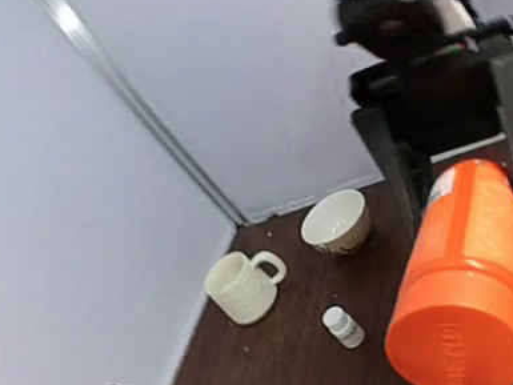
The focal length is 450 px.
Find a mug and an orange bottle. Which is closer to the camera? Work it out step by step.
Mug: at (239, 287), depth ~ 70.2 cm
Orange bottle: at (457, 341), depth ~ 14.2 cm
Comparison: 14.2 < 70.2
Closer: orange bottle
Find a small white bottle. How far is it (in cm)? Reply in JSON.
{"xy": [339, 321], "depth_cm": 54.7}
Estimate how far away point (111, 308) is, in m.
0.721
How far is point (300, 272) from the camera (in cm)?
75.6
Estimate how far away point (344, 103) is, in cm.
81.2
